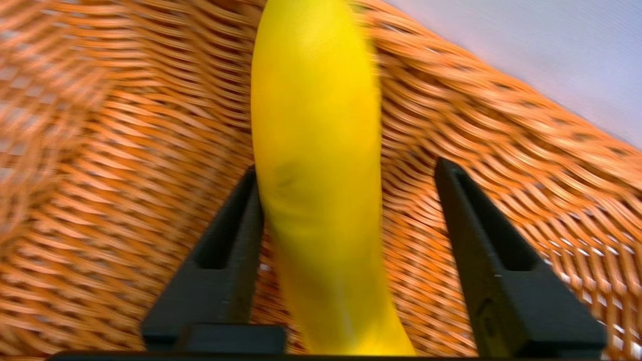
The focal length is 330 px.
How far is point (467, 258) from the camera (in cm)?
9.8
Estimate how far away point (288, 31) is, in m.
0.080
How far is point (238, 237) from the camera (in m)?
0.092
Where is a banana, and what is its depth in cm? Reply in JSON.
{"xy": [316, 151], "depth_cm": 8.9}
